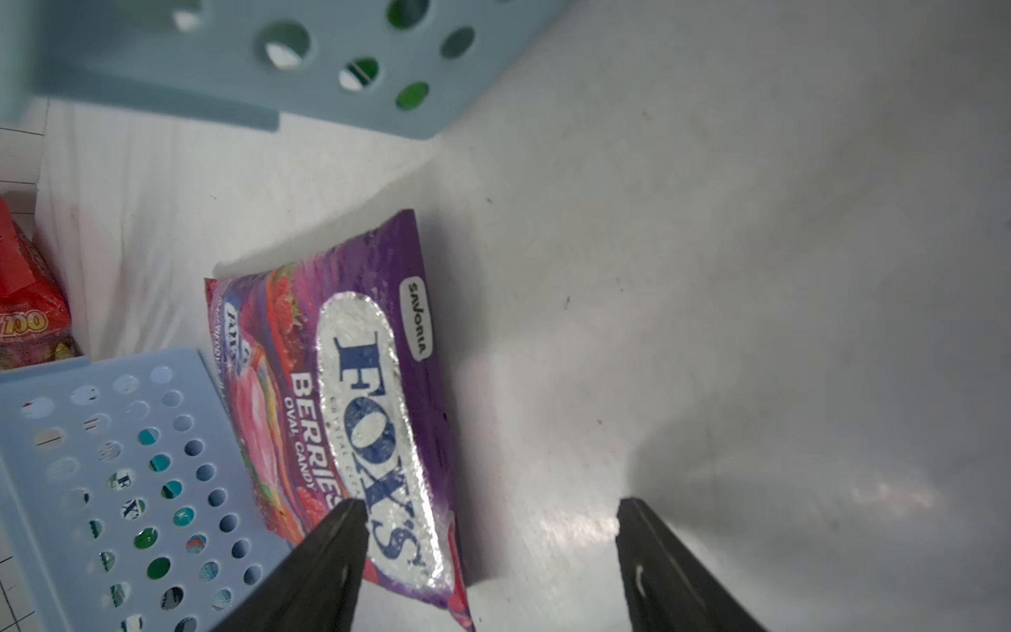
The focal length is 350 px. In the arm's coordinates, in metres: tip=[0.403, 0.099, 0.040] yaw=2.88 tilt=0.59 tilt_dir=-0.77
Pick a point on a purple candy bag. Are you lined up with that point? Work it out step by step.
Purple candy bag: at (321, 327)
Spot straight below the gripper: (530, 470)
Offset right in the picture: about -0.066 m
Offset up in the picture: about 0.041 m
Picture right, in the arm's axes = (cos(yaw), sin(yaw)) = (cos(2.88), sin(2.88)) = (-0.966, 0.259)
Picture up, in the arm's axes = (-sin(yaw), cos(yaw)) = (-0.259, -0.966)
Move = offset right * picture right + offset up * picture up = -0.066 * (-0.966, 0.259) + 0.041 * (-0.259, -0.966) = (0.053, -0.057) m
Goal = tip + move = (0.403, 0.099) + (0.053, -0.057) = (0.456, 0.042) m
Length of the move = sqrt(0.053^2 + (-0.057)^2) = 0.078 m
Lined up (within 0.02 m)? 0.078 >= 0.02, so no
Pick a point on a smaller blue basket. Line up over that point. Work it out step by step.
Smaller blue basket: at (145, 545)
Spot straight below the gripper: (530, 470)
Offset right in the picture: about -0.174 m
Offset up in the picture: about -0.065 m
Picture right, in the arm's axes = (cos(yaw), sin(yaw)) = (cos(2.88), sin(2.88)) = (-0.966, 0.259)
Picture up, in the arm's axes = (-sin(yaw), cos(yaw)) = (-0.259, -0.966)
Move = offset right * picture right + offset up * picture up = -0.174 * (-0.966, 0.259) + (-0.065) * (-0.259, -0.966) = (0.185, 0.018) m
Goal = tip + move = (0.403, 0.099) + (0.185, 0.018) = (0.588, 0.117) m
Length of the move = sqrt(0.185^2 + 0.018^2) = 0.186 m
Lined up before the move (within 0.02 m)? 0.186 >= 0.02, so no
